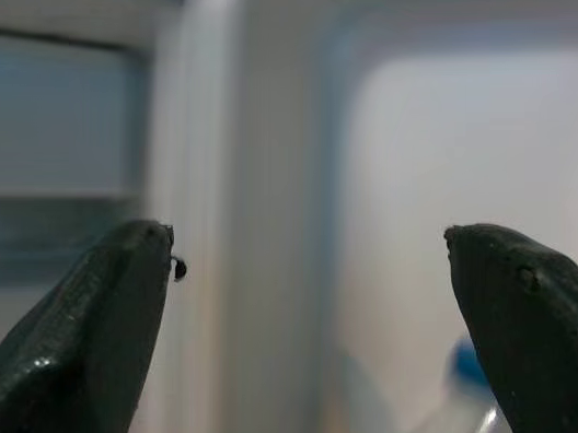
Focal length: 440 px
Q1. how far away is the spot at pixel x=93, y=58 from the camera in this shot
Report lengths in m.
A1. ~0.281 m

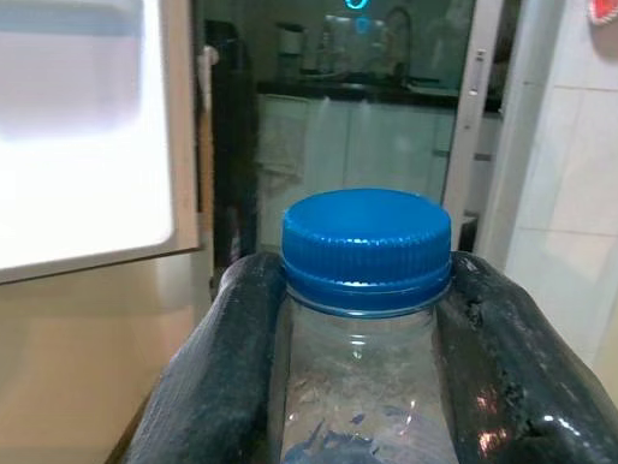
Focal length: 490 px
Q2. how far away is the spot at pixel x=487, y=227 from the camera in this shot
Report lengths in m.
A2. ~0.975 m

